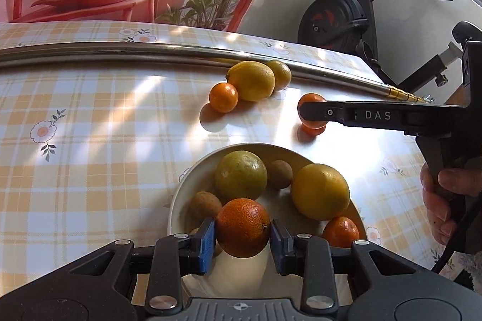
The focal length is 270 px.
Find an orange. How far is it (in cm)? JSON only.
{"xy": [242, 227], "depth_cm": 14.1}
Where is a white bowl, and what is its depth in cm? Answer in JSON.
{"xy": [189, 179], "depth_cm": 22.4}
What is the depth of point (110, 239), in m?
0.19
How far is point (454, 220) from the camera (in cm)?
18.1
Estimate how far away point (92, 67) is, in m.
0.30
